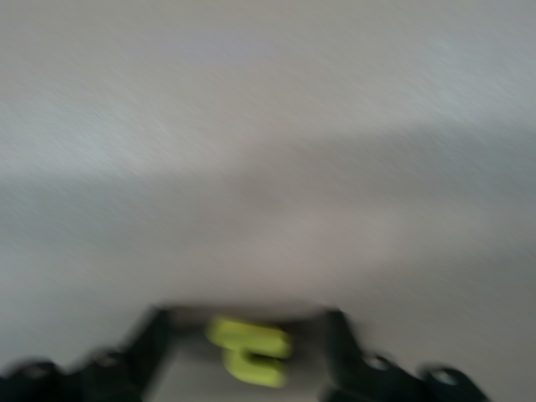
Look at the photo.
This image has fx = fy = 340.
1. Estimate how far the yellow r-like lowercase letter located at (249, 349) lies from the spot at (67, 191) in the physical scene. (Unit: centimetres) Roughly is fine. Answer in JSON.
{"estimate_cm": 10}
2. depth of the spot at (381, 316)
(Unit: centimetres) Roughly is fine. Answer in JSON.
{"estimate_cm": 15}
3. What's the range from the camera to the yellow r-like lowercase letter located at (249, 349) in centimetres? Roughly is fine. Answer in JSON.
{"estimate_cm": 14}
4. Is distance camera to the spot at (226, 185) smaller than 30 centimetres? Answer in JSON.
{"estimate": true}
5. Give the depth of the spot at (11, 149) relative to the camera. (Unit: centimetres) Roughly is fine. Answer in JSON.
{"estimate_cm": 14}
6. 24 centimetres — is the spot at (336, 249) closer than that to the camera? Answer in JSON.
{"estimate": true}
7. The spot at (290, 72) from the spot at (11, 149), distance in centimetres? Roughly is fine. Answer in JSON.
{"estimate_cm": 12}
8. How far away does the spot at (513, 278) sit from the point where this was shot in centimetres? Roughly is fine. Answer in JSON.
{"estimate_cm": 14}
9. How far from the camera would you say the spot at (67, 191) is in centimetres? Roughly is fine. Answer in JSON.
{"estimate_cm": 14}
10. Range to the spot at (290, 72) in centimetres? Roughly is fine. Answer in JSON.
{"estimate_cm": 13}
